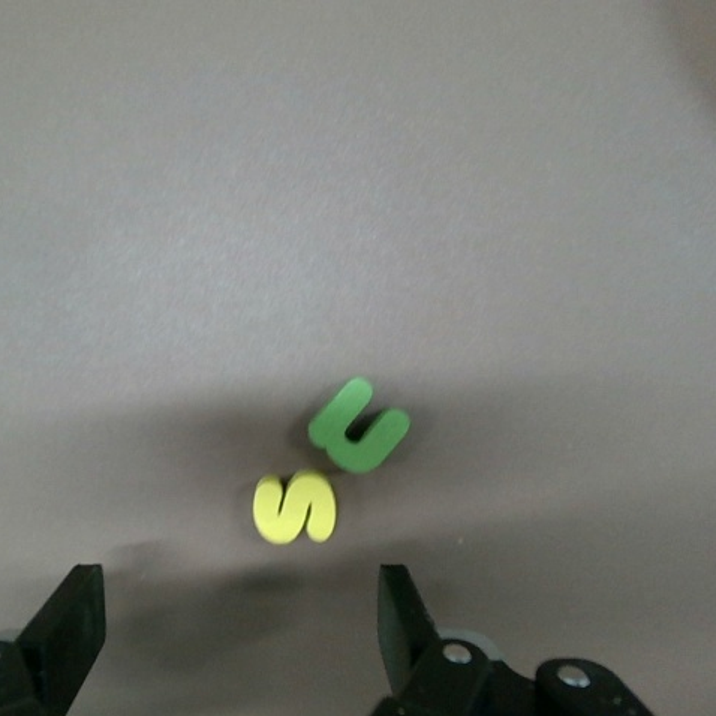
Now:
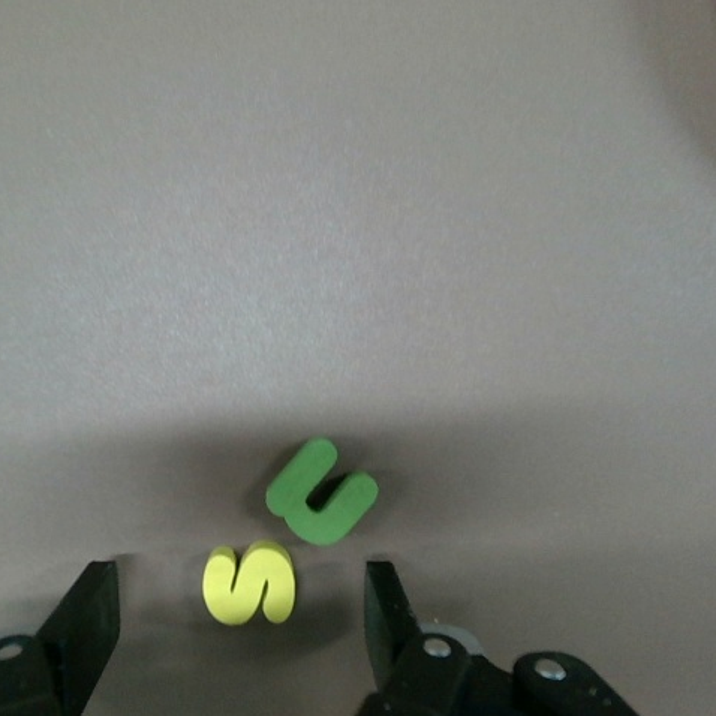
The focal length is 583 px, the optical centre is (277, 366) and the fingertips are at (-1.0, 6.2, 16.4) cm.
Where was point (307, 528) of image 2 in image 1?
[346, 457]
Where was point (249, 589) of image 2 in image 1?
[294, 511]
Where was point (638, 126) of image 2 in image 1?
[652, 84]
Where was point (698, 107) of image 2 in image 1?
[710, 64]
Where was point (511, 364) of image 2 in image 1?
[530, 311]
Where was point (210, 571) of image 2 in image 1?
[259, 495]
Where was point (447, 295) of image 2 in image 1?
[471, 247]
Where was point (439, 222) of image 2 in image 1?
[465, 179]
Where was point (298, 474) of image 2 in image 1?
[337, 409]
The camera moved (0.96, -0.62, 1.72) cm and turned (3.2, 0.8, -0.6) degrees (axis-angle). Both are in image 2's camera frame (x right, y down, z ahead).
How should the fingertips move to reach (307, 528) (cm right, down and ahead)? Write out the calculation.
In image 1: (346, 457)
Lens distortion: small
Corrected for the turn = (346, 457) rotated by (-3.2, -0.8, 0.6) degrees = (337, 491)
Parallax in y = 491 - 528 = -37 px
Pixels from centre = 491 - 366 = 125 px
Depth = (focal length * move down - pixels from centre * move ahead) / parallax = (583 * (-0.62) - 125 * 1.72) / (-37) = (-361.46 - 215) / (-37) = -576.46 / (-37) = 15.6 cm
Right of the camera = (x - centre x) * depth / focal length = (307 - 277) * 15.6 / 583 = 0.8 cm
Down from the camera = (y - centre y) * depth / focal length = (528 - 366) * 15.6 / 583 = 4.3 cm
Offset = (right, down, depth) - fingertips = (0.8, 4.3, 15.6) - (-1.0, 6.2, 16.4) = (1.8, -1.9, -0.8) cm
Between the fingers? no
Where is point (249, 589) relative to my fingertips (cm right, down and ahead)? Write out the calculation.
In image 1: (294, 511)
Lens distortion: small
Corrected for the turn = (294, 511) rotated by (-3.2, -0.8, 0.6) degrees = (284, 546)
Parallax in y = 546 - 589 = -43 px
Pixels from centre = 546 - 366 = 180 px
Depth = (focal length * move down - pixels from centre * move ahead) / parallax = (583 * (-0.62) - 180 * 1.72) / (-43) = (-361.46 - 309.6) / (-43) = -671.06 / (-43) = 15.6 cm
Right of the camera = (x - centre x) * depth / focal length = (249 - 277) * 15.6 / 583 = -0.7 cm
Down from the camera = (y - centre y) * depth / focal length = (589 - 366) * 15.6 / 583 = 6.0 cm
Offset = (right, down, depth) - fingertips = (-0.7, 6.0, 15.6) - (-1.0, 6.2, 16.4) = (0.3, -0.2, -0.8) cm
Between the fingers? yes
